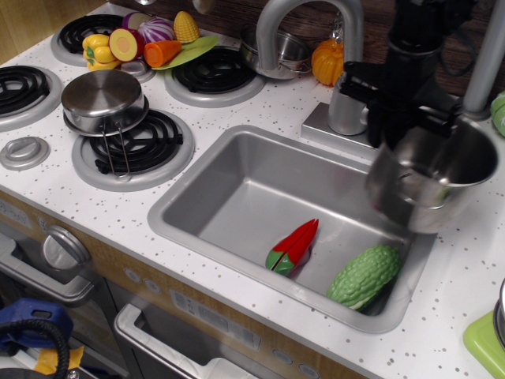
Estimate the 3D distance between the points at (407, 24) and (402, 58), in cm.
2.8
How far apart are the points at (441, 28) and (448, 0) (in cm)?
2.9
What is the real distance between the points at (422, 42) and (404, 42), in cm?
1.5
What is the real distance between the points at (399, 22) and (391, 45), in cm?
1.6
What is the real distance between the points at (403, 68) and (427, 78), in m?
0.04
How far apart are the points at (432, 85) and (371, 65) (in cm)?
5.2
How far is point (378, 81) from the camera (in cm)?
38.9
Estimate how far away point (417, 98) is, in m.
0.38
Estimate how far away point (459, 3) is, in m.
0.32
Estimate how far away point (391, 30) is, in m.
0.36
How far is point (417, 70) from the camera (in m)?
0.35
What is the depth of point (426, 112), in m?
0.39
